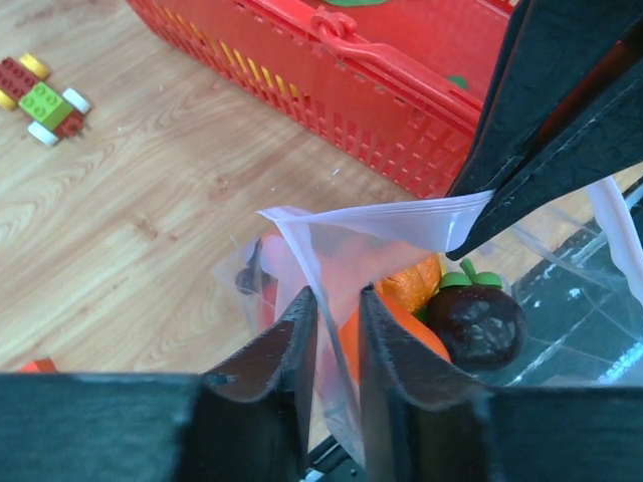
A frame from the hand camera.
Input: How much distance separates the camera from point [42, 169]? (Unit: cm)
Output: 47.6 cm
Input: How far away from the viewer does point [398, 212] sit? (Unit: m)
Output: 0.115 m
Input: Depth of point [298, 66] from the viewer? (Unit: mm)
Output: 324 mm
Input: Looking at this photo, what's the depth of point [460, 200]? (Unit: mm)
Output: 109 mm
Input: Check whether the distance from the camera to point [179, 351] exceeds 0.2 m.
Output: yes
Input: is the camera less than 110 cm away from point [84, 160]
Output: yes
